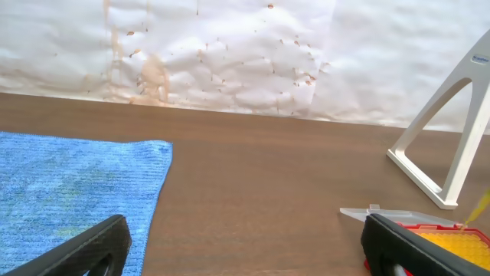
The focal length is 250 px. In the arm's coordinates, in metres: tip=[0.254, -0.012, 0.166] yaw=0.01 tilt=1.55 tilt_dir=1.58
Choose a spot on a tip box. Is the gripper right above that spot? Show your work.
Tip box: pixel (452, 239)
Spot straight below the gripper: below the picture
Offset right in the picture ≈ 0.241 m
Offset up in the picture ≈ 0.132 m
Picture right, in the arm's axes = (cos(yaw), sin(yaw)) = (cos(0.01), sin(0.01)) = (1.000, 0.010)
Picture up, in the arm's axes = (-sin(yaw), cos(yaw)) = (-0.010, 1.000)
Move = offset right * picture right + offset up * picture up = 0.241 * (1.000, 0.010) + 0.132 * (-0.010, 1.000) = (0.240, 0.134) m
Target = tip + move = (0.254, -0.012) + (0.240, 0.134) = (0.494, 0.122) m
Distance to move = sqrt(0.240^2 + 0.134^2) = 0.275 m
Lined up (within 0.02 m)? 0.275 >= 0.02, so no
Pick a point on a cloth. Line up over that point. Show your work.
Cloth: pixel (69, 191)
Spot straight below the gripper: below the picture
Offset right in the picture ≈ -0.214 m
Offset up in the picture ≈ 0.172 m
Picture right, in the arm's axes = (cos(yaw), sin(yaw)) = (cos(0.01), sin(0.01)) = (1.000, 0.010)
Picture up, in the arm's axes = (-sin(yaw), cos(yaw)) = (-0.010, 1.000)
Move = offset right * picture right + offset up * picture up = -0.214 * (1.000, 0.010) + 0.172 * (-0.010, 1.000) = (-0.216, 0.170) m
Target = tip + move = (0.254, -0.012) + (-0.216, 0.170) = (0.038, 0.158) m
Distance to move = sqrt((-0.216)^2 + 0.170^2) = 0.275 m
Lined up already (within 0.02 m)? 0.275 >= 0.02, so no
